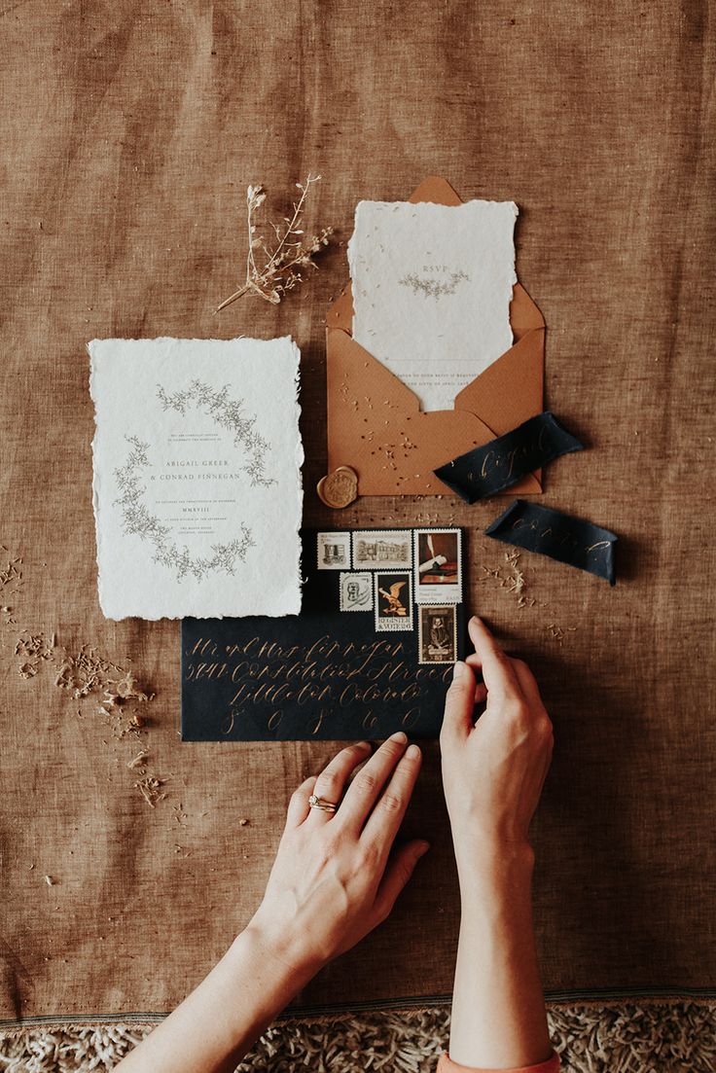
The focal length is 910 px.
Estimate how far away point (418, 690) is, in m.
0.589
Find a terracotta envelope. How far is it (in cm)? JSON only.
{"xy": [395, 409], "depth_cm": 58.4}
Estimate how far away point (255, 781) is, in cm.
59.0
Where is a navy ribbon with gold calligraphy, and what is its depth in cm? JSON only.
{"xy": [508, 457], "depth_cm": 58.4}
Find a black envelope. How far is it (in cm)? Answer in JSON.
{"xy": [321, 665], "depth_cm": 58.9}
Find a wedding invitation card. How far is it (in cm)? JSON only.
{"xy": [196, 477], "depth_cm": 58.0}
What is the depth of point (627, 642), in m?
0.595
